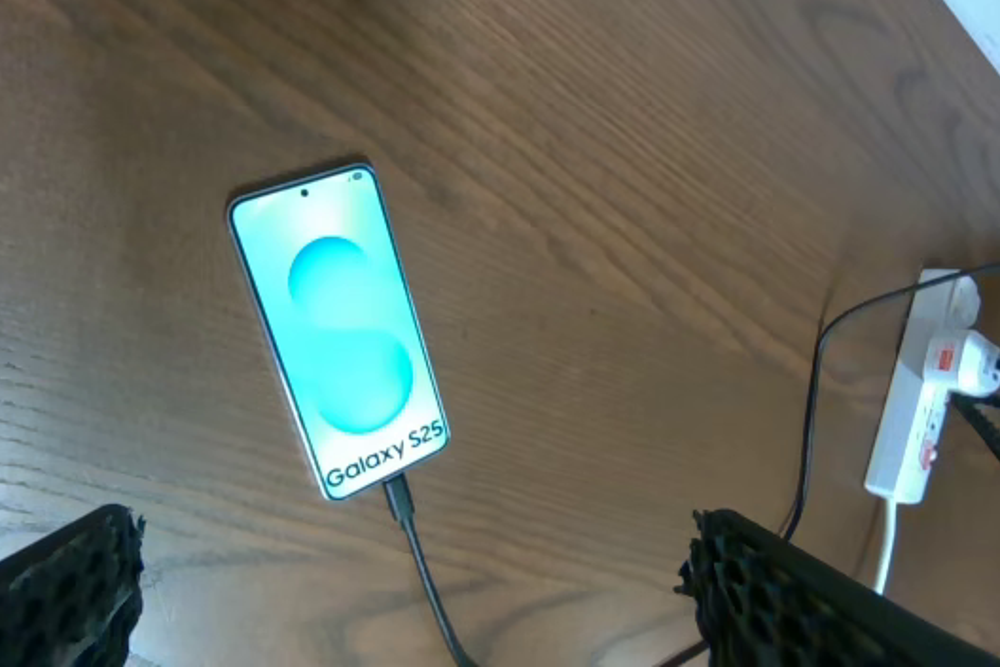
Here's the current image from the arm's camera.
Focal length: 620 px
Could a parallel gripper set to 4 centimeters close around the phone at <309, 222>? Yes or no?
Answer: no
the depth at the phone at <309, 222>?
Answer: 26.7 centimeters
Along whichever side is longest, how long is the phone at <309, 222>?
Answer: 14.4 centimeters
